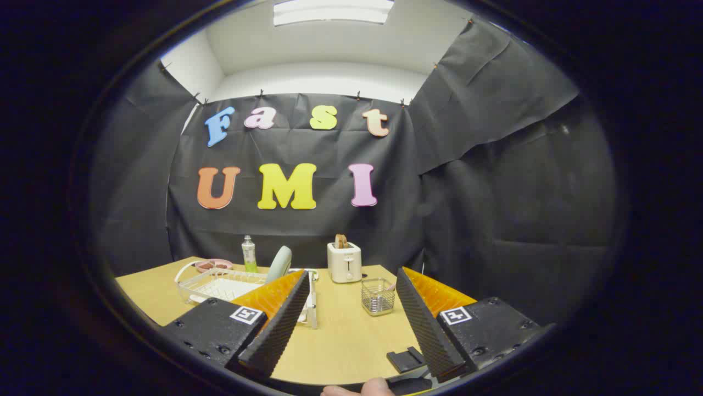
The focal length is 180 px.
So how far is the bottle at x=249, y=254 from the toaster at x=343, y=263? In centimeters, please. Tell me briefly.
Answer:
About 42.1 cm.
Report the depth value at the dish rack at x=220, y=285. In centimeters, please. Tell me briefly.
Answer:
Looks like 42.8 cm.
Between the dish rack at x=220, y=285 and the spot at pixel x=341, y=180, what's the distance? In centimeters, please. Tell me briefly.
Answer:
Just about 90.9 cm.
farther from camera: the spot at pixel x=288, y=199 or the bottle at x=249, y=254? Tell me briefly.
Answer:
The spot at pixel x=288, y=199 is the farther one.
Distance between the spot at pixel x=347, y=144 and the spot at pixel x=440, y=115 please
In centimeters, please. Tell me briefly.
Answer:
roughly 63.8 cm
